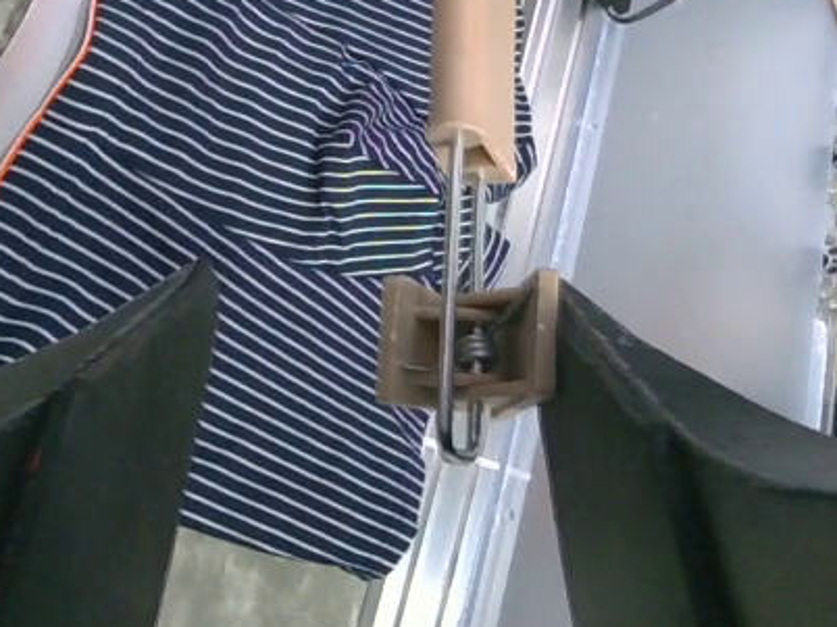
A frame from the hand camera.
Question: Someone told to hand over the right one of the underwear at [223, 63] and the end clip at [469, 346], as seen in this photo, gives the underwear at [223, 63]. Was that wrong?
Answer: yes

Question: Suppose the picture is spun 180°: on which side of the underwear at [223, 63] does the end clip at [469, 346] land, right or left?
Answer: left

Question: Reading the photo row by row from the bottom, which of the underwear at [223, 63] or the end clip at [469, 346] would you reach first?
Answer: the end clip

Question: Would the end clip at [469, 346] need a longer hook than the underwear at [223, 63] to pull it in to the camera?
Answer: no

